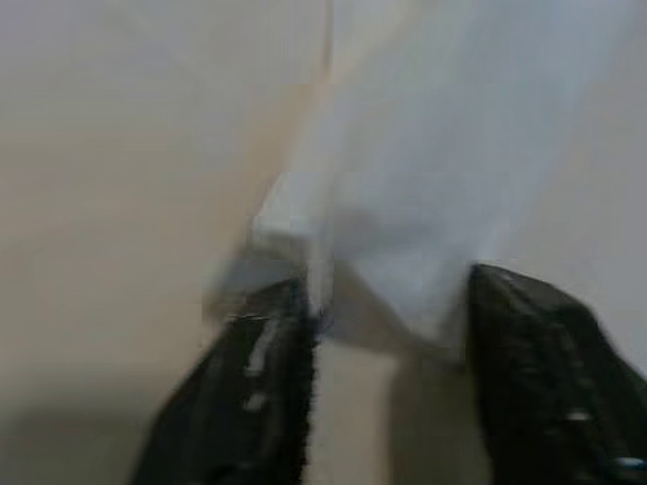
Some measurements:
camera-to-spot at pixel [433, 318] distance: 10 centimetres.
the spot at pixel [403, 309] camera range: 10 centimetres.
depth reading for the spot at pixel [407, 98]: 10 centimetres.
Euclidean distance the spot at pixel [433, 318] to the spot at pixel [407, 98]: 4 centimetres.
depth to the spot at pixel [165, 109]: 10 centimetres.
depth to the spot at pixel [473, 187]: 10 centimetres.
